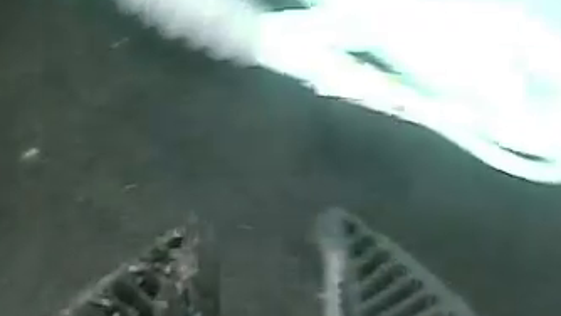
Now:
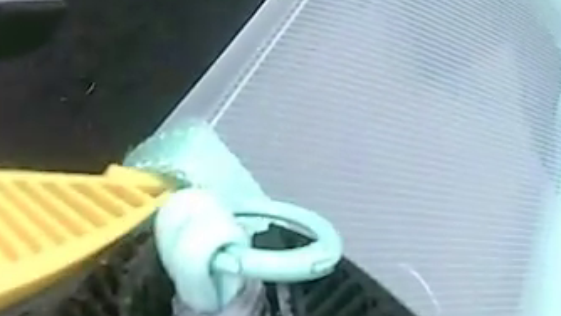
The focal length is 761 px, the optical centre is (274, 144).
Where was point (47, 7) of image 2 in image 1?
moved
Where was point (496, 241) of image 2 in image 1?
out of view
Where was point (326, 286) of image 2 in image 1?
on the gripper
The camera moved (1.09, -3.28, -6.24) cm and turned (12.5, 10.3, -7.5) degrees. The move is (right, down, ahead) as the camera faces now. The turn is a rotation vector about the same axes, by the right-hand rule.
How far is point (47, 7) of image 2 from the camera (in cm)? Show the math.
Same point in image 1: it moved, so can't triangulate
Depth by eye: about 14.9 cm
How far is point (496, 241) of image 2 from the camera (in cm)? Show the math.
Same point in image 1: out of view, so can't triangulate
Depth by eye: about 28.2 cm
